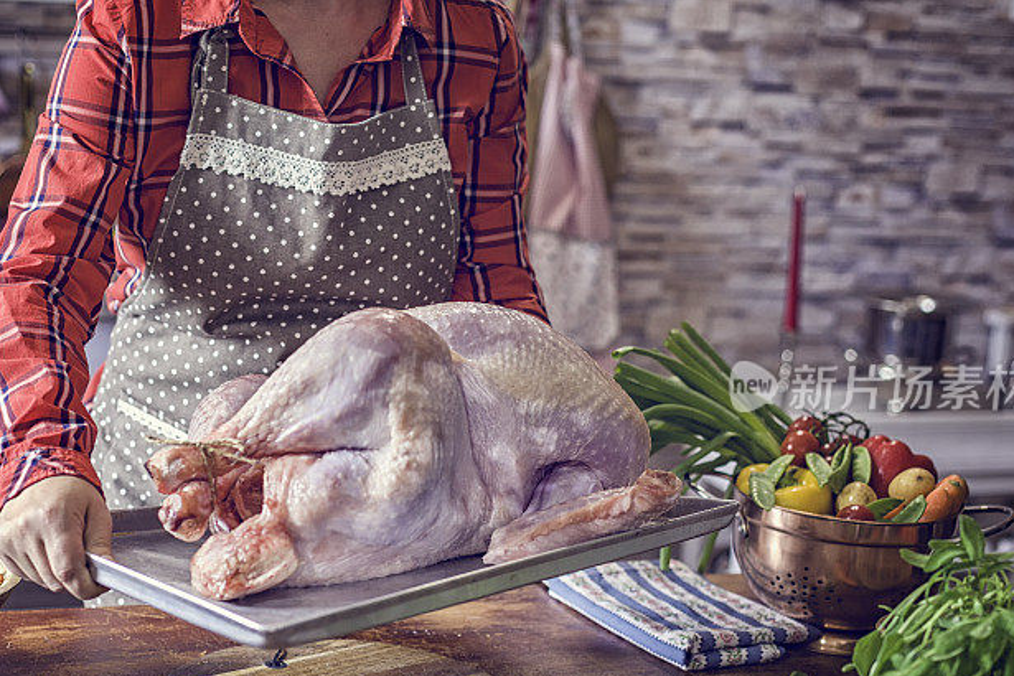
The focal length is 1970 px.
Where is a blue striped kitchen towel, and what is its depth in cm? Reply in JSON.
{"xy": [678, 614], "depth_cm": 165.9}
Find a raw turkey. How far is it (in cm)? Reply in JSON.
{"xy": [404, 455], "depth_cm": 139.1}
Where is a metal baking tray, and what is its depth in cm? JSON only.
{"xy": [360, 600], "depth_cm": 133.2}
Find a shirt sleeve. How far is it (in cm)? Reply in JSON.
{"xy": [55, 264], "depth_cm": 160.0}
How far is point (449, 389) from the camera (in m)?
1.43
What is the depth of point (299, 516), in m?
1.37
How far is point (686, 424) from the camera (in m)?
1.81
